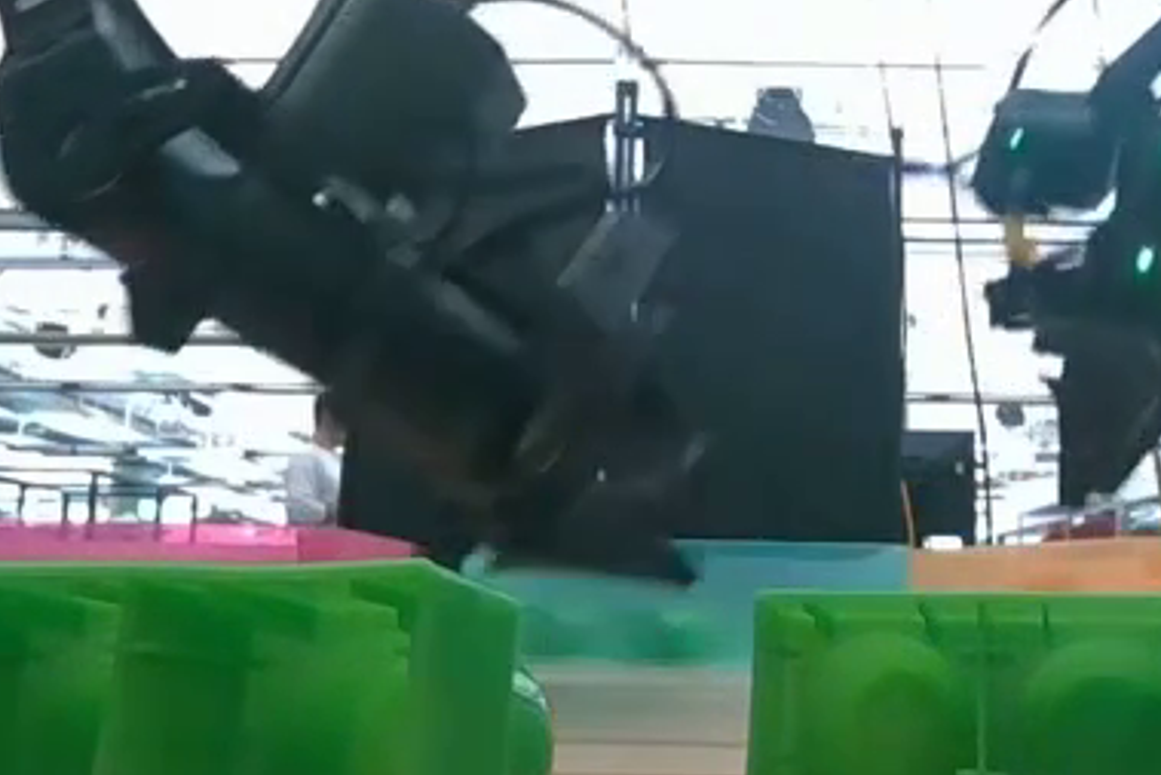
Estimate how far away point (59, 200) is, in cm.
32.9
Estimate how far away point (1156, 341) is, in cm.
47.0
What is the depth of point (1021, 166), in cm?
55.3
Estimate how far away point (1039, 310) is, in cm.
55.5
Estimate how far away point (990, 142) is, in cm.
56.1
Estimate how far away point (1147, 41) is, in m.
0.504
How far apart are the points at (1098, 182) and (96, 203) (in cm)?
48.0
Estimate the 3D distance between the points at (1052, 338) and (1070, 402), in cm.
4.9
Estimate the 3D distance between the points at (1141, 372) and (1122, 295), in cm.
8.0
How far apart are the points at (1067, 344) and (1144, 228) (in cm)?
9.1
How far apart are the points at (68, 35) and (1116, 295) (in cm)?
48.3
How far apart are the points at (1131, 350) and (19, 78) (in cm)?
45.8
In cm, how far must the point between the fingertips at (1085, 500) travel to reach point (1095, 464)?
5.5
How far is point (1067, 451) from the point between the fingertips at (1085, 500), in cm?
5.7
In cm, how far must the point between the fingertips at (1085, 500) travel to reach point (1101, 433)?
6.6
